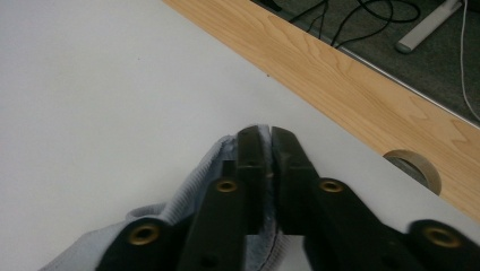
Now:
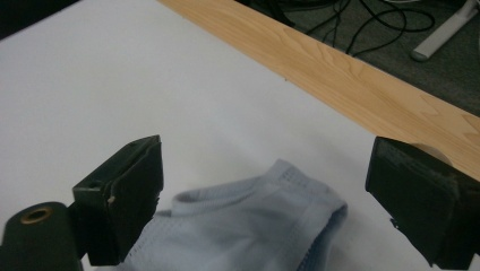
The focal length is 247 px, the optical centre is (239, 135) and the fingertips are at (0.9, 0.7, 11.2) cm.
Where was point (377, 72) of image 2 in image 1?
[366, 69]
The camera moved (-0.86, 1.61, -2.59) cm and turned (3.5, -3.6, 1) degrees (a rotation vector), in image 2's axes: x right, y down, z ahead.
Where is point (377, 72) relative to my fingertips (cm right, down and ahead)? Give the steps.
In image 1: (366, 69)
Lens distortion: small, but the shift is too small to rely on once the turn is undone
Depth ≈ 29.3 cm
Right of the camera = (x − centre x) × depth ÷ focal length = (377 − 239) × 29.3 ÷ 247 = 16.4 cm
Down from the camera = (y − centre y) × depth ÷ focal length = (72 − 135) × 29.3 ÷ 247 = -7.5 cm
Offset = (right, down, depth) − fingertips = (16.4, -7.5, 29.3) − (0.9, 0.7, 11.2) = (15.5, -8.2, 18.1) cm
Would the fingertips close on that exact spot? no
